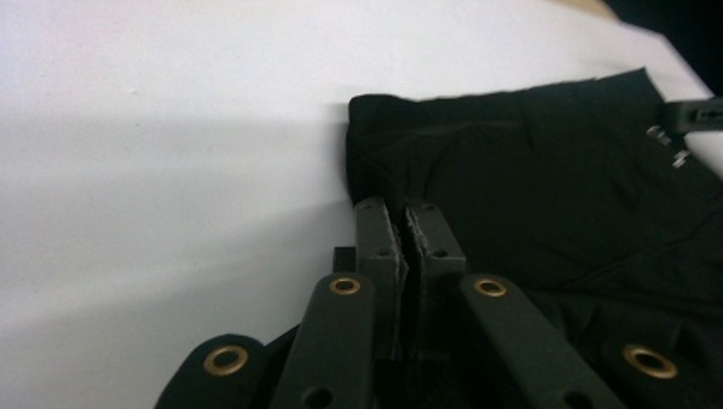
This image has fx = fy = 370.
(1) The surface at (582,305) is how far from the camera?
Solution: about 6.8in
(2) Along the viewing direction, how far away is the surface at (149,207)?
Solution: about 3.7in
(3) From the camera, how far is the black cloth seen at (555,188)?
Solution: about 7.9in
